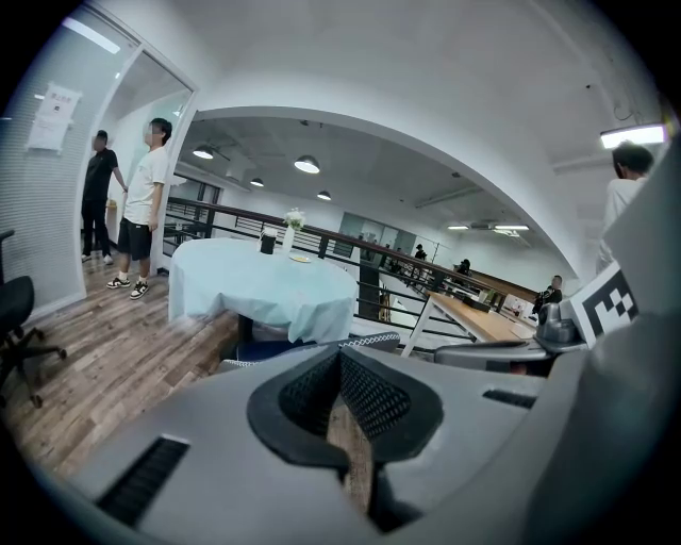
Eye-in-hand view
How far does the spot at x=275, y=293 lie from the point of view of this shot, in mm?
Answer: around 488 mm
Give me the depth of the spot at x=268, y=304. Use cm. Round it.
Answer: around 44 cm
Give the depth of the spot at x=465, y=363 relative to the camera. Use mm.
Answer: around 94 mm
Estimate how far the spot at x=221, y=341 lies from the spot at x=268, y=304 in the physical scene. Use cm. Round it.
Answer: around 102 cm
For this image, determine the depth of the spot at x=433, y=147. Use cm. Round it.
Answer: around 125 cm
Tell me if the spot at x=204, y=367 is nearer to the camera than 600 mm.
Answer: nope
